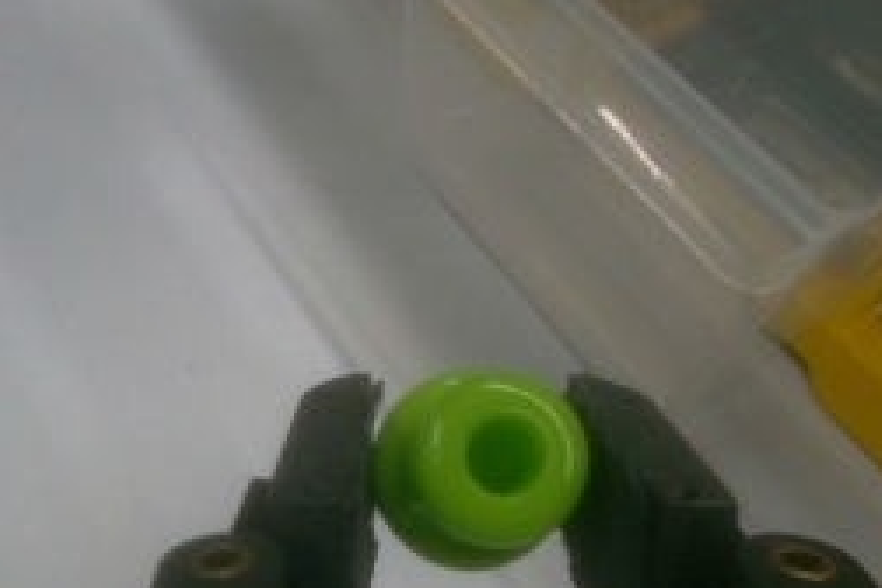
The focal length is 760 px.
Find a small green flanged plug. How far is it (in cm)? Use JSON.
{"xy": [481, 446], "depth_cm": 8.5}
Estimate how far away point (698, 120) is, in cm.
12.2
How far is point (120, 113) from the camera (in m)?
0.248
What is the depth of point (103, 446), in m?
0.193
